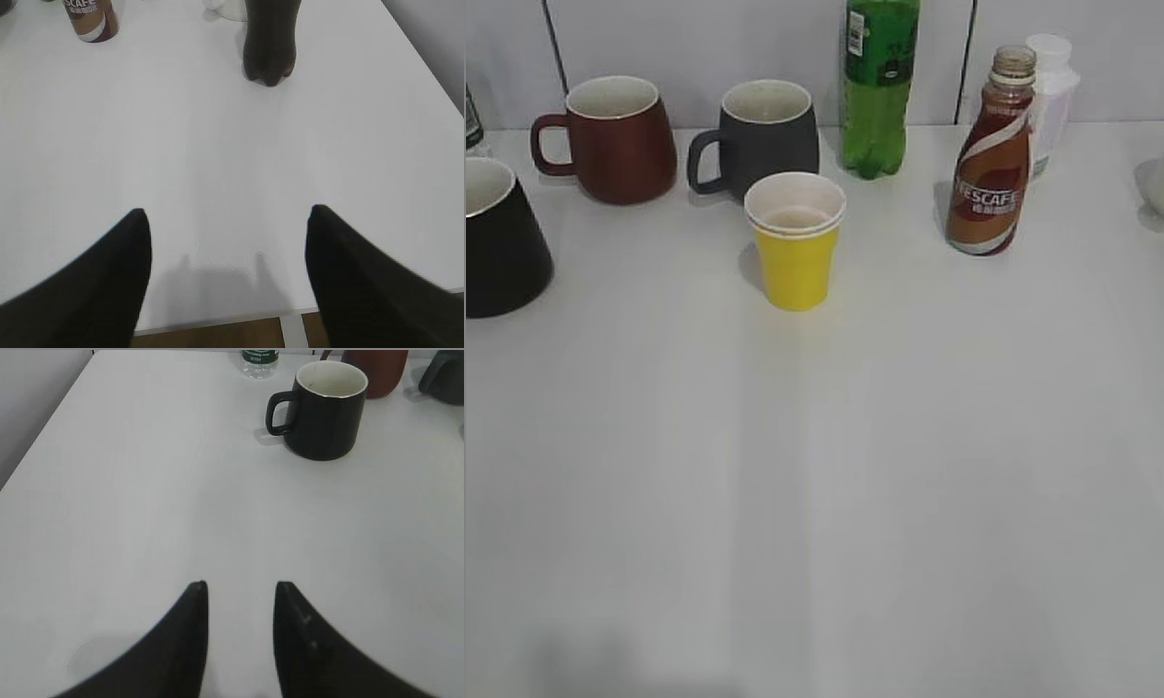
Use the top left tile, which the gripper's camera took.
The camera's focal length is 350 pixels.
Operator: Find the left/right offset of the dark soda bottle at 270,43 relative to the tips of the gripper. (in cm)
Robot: 5 cm right
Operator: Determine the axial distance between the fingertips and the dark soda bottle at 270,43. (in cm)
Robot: about 28 cm
